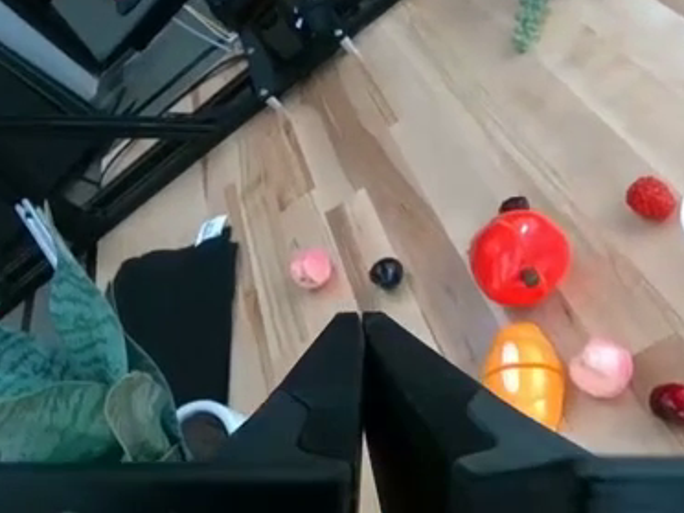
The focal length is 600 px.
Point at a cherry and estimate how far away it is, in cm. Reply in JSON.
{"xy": [675, 399], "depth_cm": 29.4}
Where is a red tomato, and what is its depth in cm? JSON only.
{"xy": [521, 252], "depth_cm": 36.0}
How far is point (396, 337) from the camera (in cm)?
9.3
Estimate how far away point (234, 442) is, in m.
0.063
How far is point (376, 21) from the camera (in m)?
0.680
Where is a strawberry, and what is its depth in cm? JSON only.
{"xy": [651, 197], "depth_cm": 35.7}
